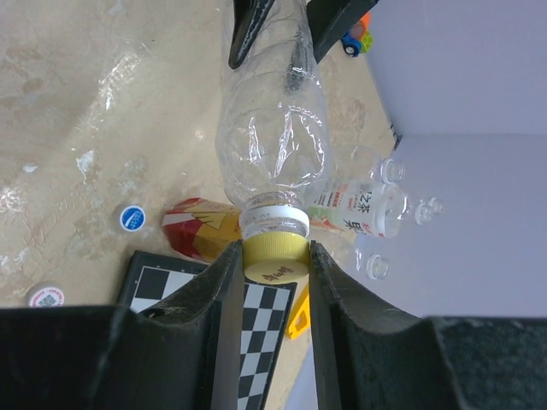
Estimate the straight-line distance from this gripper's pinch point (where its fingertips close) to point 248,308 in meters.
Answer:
0.389

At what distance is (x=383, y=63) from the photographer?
0.792 m

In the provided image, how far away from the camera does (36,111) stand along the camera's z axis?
299mm

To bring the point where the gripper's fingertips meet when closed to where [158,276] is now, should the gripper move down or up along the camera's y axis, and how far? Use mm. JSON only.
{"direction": "down", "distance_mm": 59}

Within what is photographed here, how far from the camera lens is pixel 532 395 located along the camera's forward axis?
0.096 ft

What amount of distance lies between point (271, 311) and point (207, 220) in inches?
10.32

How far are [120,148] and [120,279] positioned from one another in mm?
146

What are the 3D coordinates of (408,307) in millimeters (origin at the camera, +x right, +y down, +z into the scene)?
(262, 199, 682)

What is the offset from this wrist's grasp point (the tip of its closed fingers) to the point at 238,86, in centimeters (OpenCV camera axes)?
(-2.0, -8.2, 2.6)

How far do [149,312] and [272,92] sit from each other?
119mm

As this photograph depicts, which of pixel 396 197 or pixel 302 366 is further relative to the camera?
pixel 302 366

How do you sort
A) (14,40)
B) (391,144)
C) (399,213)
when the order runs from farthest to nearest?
1. (391,144)
2. (399,213)
3. (14,40)

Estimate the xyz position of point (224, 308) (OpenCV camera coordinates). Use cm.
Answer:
(-1.4, 2.5, 8.6)

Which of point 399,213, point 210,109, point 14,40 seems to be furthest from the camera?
point 399,213

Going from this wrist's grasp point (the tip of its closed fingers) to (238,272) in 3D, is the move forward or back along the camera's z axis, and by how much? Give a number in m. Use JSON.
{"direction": "back", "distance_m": 0.028}

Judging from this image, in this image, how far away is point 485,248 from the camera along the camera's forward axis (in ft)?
2.212

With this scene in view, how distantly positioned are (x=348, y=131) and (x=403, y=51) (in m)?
0.229

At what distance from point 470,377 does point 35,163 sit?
368mm

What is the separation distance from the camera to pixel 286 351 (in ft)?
2.098

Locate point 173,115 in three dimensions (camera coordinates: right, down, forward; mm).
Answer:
(-128, -113, 401)

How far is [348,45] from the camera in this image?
0.650m

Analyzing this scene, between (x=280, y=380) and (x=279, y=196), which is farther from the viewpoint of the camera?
(x=280, y=380)

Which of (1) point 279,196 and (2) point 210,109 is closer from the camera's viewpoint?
(1) point 279,196

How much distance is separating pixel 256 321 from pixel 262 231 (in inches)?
16.75

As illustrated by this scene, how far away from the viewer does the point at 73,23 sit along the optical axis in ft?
1.022

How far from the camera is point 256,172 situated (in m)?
0.152

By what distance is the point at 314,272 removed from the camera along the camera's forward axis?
0.112 metres
